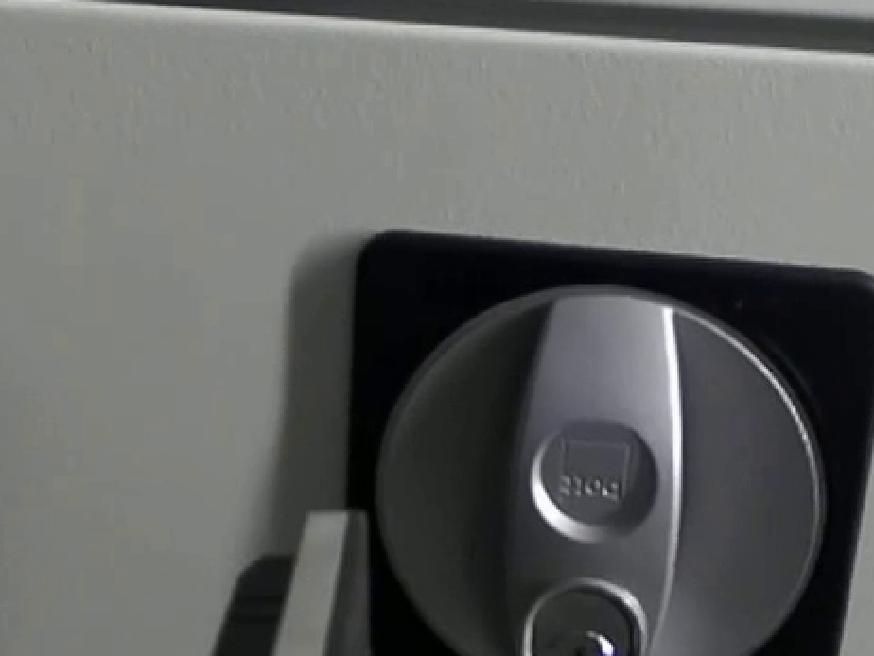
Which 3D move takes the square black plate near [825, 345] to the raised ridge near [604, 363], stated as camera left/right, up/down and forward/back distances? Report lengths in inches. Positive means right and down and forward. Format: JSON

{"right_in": -1.5, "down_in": 0.1, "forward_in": 0.0}

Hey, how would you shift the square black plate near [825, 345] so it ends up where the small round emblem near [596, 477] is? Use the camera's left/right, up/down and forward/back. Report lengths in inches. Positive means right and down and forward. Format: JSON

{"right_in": -1.5, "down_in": 0.9, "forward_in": 0.0}

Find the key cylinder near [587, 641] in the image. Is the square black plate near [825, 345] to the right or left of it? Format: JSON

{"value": "right"}

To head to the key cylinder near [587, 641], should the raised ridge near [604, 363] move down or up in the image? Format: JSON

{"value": "down"}

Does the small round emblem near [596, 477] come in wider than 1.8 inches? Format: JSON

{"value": false}

